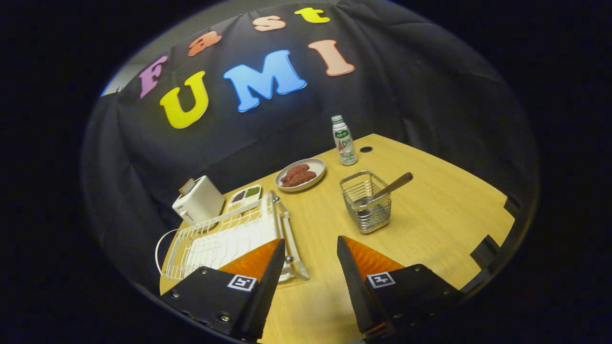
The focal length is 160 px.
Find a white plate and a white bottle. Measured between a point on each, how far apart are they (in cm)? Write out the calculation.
White plate: pixel (315, 164), depth ≈ 61.0 cm
White bottle: pixel (343, 139), depth ≈ 47.6 cm
Difference in the image plane ≈ 11.4 cm
Depth difference = 61.0 − 47.6 = 13.4 cm
Distance = √(difference in the image plane² + depth difference²) = √(11.4² + 13.4²) = 17.6 cm
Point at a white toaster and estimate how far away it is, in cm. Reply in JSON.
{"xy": [198, 206], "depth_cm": 42.9}
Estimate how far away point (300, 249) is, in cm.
28.1
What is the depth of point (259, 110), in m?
0.652
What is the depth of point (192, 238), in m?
0.401
